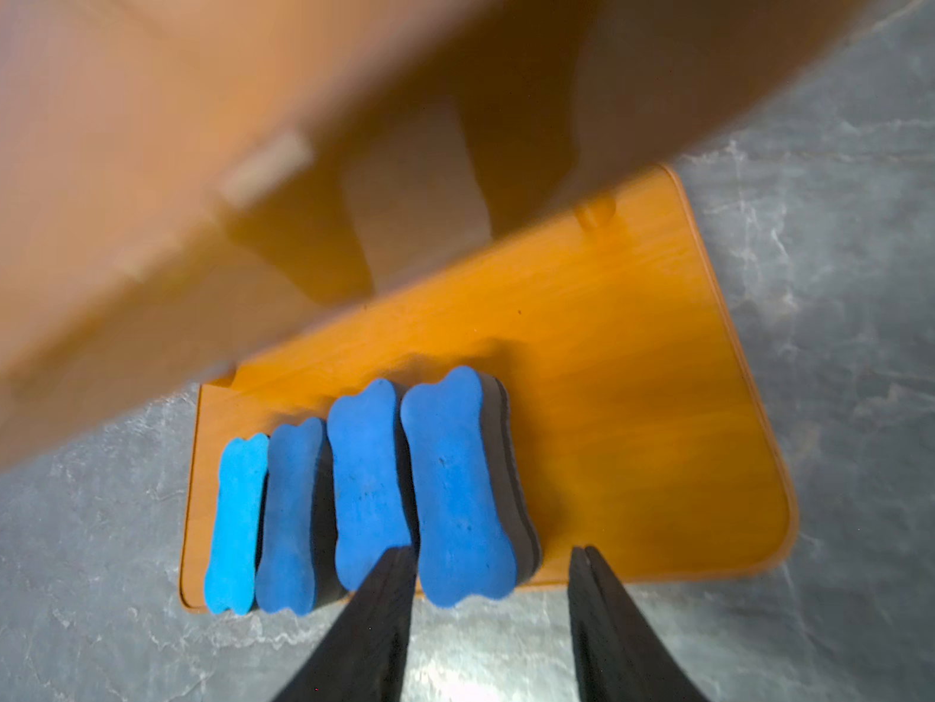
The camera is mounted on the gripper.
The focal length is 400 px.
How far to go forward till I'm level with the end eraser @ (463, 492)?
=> That'd be 0.029 m.
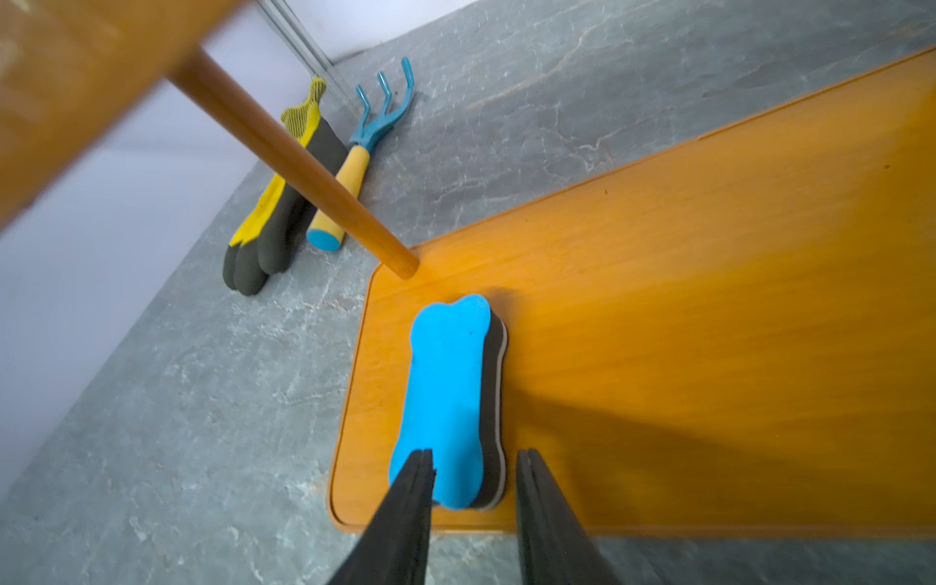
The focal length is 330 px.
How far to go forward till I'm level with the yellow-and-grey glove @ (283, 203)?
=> That'd be 0.222 m.
